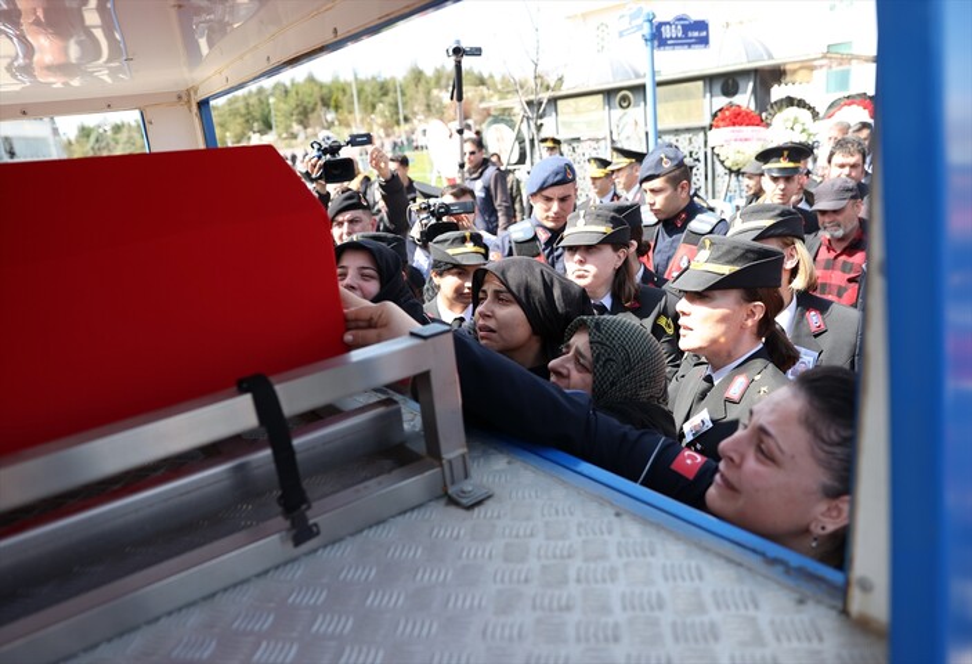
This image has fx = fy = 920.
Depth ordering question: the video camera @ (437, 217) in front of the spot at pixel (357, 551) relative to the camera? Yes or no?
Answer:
no
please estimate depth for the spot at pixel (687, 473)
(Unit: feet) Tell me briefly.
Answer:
Somewhere near 7.4 ft.
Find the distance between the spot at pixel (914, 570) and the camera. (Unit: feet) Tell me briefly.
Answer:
Looks like 5.5 ft.
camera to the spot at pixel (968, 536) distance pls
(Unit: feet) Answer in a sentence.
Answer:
I'd say 5.5 ft.
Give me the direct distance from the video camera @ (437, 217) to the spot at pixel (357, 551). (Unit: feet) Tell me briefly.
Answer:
approx 9.5 ft
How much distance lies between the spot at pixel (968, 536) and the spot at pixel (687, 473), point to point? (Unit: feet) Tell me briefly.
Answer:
About 2.3 ft apart.
